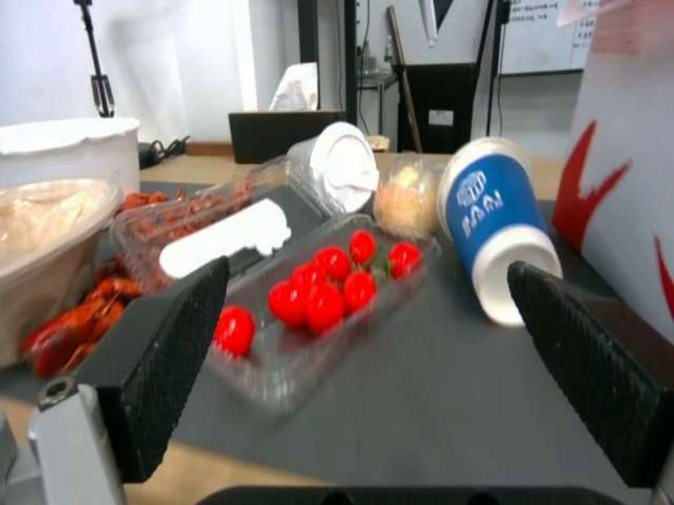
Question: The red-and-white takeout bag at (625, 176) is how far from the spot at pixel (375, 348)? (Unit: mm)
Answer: 211

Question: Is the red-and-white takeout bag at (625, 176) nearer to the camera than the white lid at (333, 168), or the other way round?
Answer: red-and-white takeout bag

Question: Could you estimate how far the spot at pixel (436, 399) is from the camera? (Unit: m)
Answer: 0.208

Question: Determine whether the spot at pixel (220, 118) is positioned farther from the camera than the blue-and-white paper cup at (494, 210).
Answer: Yes.

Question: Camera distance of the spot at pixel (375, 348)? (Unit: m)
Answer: 0.245

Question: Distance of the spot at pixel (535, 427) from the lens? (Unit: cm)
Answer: 18.9

